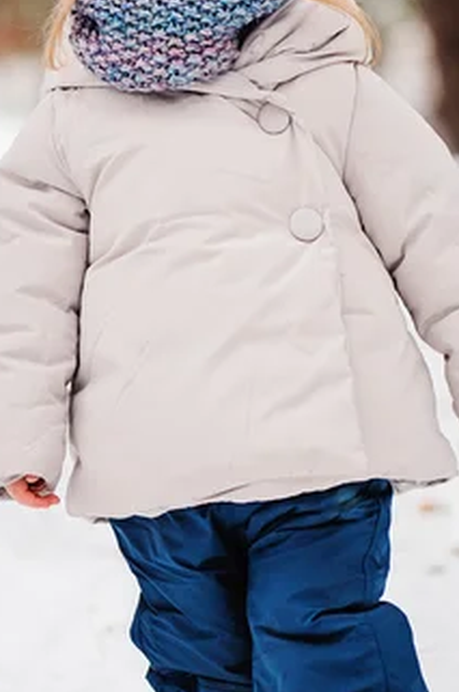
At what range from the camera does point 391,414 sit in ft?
8.13

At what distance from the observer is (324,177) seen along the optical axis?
249 centimetres

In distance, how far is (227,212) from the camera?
2.45 meters

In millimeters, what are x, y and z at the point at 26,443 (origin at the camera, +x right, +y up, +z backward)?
(-329, -157, -2557)

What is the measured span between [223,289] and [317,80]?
39cm

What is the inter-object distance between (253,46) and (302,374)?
550 millimetres

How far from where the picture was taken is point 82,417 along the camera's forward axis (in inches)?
100

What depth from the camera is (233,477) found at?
94.4 inches

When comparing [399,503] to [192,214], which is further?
[399,503]

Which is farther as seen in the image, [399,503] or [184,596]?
[399,503]

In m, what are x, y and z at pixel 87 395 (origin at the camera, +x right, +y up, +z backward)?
(-0.23, -0.08, -2.54)

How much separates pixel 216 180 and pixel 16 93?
48.2 metres

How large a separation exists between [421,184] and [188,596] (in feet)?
2.51

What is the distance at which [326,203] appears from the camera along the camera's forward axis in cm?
248

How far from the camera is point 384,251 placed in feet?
8.43

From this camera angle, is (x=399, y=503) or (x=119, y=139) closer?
(x=119, y=139)

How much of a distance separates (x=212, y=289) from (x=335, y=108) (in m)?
0.37

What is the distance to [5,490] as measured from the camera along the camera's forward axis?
2631 mm

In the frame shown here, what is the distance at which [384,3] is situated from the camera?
89.2 ft

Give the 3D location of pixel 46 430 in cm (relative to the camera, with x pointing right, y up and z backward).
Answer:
(-30, -14, -257)

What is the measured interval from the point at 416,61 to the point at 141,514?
124 ft
